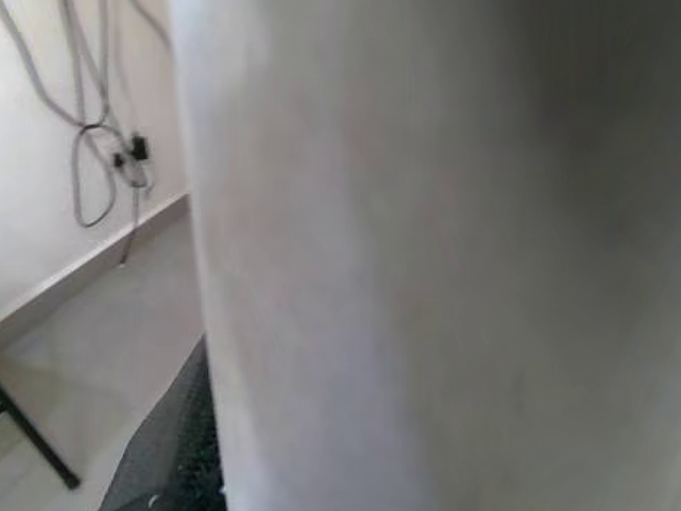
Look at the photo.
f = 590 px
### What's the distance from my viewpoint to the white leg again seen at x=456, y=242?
Close to 2.3 inches.

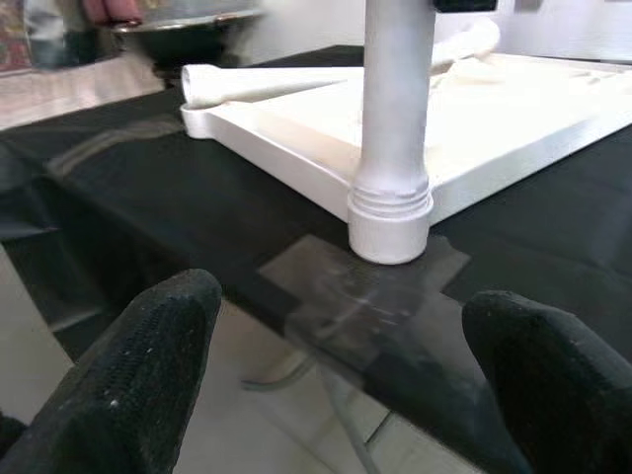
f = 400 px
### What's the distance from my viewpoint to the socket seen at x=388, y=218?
Close to 10.1 inches.

